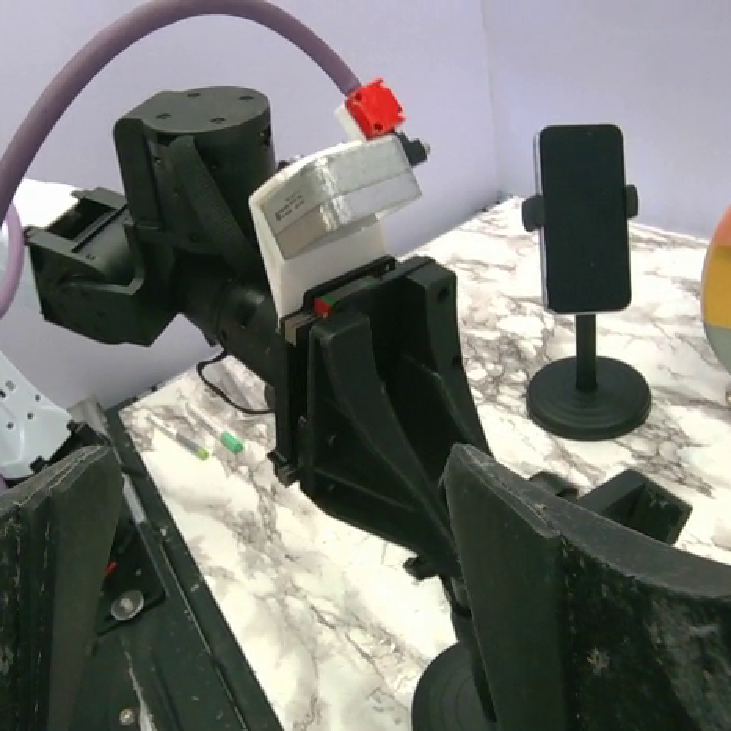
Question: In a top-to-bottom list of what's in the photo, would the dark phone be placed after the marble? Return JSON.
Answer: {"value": "no"}

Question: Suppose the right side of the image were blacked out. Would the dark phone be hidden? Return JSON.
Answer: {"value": "yes"}

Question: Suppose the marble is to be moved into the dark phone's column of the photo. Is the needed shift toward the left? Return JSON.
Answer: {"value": "no"}

